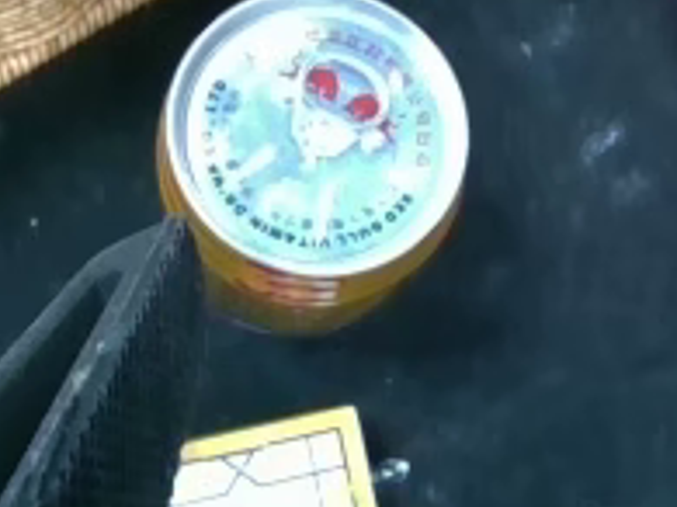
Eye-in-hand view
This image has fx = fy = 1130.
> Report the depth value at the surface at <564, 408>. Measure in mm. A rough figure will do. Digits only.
307
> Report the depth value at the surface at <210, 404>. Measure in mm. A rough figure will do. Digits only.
301
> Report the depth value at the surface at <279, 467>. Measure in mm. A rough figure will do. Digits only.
286
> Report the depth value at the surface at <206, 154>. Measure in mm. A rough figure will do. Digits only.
225
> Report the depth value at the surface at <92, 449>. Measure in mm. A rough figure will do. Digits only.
91
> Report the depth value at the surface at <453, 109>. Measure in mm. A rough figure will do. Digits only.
232
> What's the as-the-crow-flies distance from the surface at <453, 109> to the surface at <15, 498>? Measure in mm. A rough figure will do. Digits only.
163
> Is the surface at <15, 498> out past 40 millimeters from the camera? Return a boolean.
True
